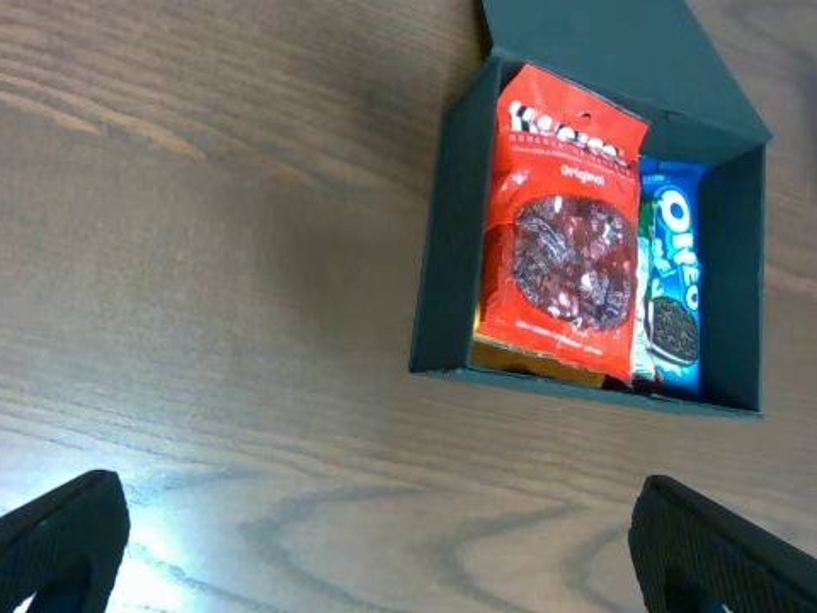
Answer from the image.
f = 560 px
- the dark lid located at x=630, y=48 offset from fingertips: 0.170 meters right / 0.066 meters up / 0.335 meters forward
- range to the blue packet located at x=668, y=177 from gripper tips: 0.383 meters
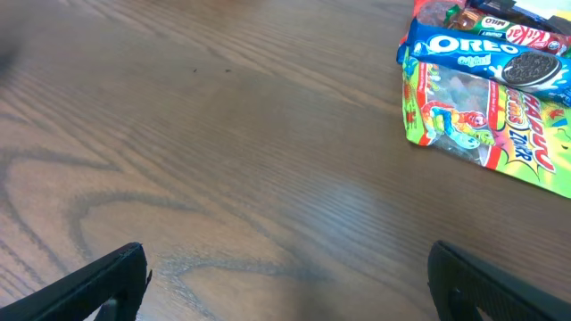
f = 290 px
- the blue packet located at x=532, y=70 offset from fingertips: 0.256 meters right / 0.031 meters up / 0.238 meters forward
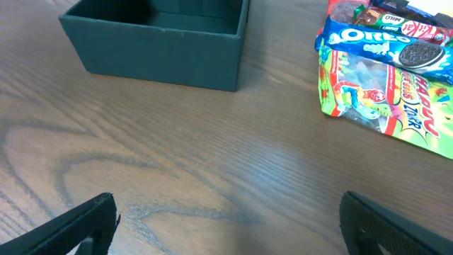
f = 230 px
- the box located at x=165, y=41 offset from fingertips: 0.064 meters left / 0.052 meters up / 0.191 meters forward
